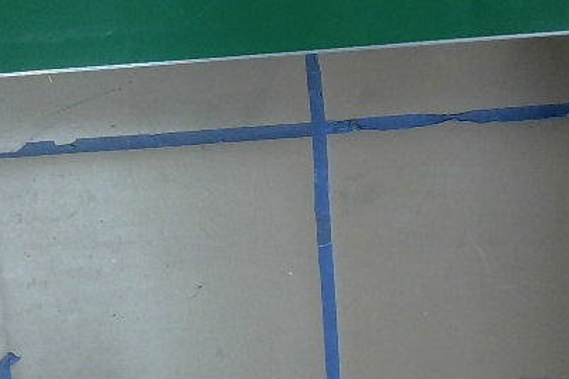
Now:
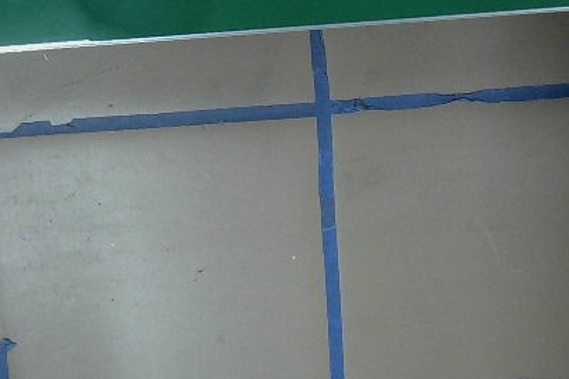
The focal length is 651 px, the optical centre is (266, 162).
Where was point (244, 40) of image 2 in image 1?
[242, 62]
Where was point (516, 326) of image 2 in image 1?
[507, 340]
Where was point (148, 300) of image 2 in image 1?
[149, 315]
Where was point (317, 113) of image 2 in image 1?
[313, 133]
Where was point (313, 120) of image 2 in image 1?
[309, 140]
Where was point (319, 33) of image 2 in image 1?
[314, 57]
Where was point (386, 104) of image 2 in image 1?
[380, 125]
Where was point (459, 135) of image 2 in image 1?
[451, 155]
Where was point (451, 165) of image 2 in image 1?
[443, 183]
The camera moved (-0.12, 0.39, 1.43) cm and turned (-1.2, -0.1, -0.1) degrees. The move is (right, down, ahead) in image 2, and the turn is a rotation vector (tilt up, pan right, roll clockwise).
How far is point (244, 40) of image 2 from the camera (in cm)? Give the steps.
Same point in image 1: (242, 62)
Lens distortion: small
With the camera's turn undone = (242, 62) rotated by (1.2, 0.1, 0.1) degrees = (243, 48)
Disparity in y = 48 - 40 = 8 px, too small to triangulate
Depth by eye: about 44.7 cm
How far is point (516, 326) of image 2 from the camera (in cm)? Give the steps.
Same point in image 1: (507, 340)
Lens distortion: small
With the camera's turn undone = (507, 340) rotated by (1.2, 0.1, 0.1) degrees = (507, 326)
Disparity in x = 507 - 516 = -9 px, too small to triangulate
Depth by eye: about 46.5 cm
